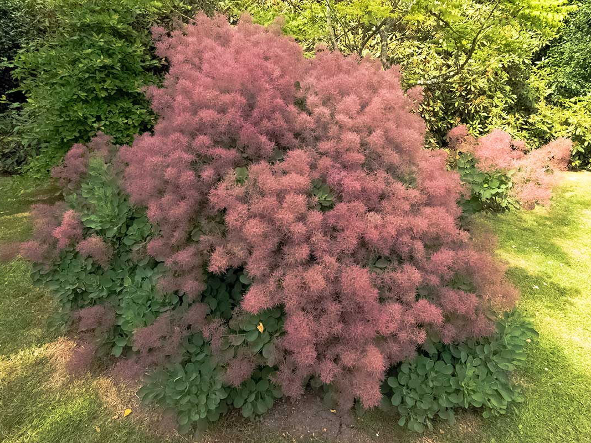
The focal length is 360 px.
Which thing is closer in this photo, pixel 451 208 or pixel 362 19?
pixel 451 208

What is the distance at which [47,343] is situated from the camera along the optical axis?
112 inches

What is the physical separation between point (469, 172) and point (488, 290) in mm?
877

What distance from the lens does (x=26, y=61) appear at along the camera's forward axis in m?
3.87

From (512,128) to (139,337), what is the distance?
6.92 m

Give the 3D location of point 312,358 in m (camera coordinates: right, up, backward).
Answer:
(0.08, -0.64, -1.66)

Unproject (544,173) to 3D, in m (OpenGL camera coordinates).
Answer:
(1.76, 0.34, -2.48)

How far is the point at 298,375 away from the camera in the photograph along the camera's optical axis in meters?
1.81

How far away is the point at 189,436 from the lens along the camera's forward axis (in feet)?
6.89

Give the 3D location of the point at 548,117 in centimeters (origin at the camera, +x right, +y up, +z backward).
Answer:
(488, 202, -676)

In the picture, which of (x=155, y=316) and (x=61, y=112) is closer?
(x=155, y=316)

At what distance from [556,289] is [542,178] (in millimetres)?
1776

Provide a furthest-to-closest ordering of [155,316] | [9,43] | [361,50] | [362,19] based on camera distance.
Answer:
[9,43] > [361,50] > [362,19] > [155,316]

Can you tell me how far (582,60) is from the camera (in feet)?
24.6

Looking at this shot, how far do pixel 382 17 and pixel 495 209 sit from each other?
8.44 feet

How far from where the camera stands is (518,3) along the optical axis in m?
3.59

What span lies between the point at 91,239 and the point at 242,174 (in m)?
1.19

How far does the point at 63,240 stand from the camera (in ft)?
7.94

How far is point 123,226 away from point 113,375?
3.37 ft

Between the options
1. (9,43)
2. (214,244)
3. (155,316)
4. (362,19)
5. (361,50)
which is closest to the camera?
(214,244)

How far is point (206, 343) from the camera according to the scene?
2.16m

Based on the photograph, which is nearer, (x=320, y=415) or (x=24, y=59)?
(x=320, y=415)

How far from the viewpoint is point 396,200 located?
1.82 metres
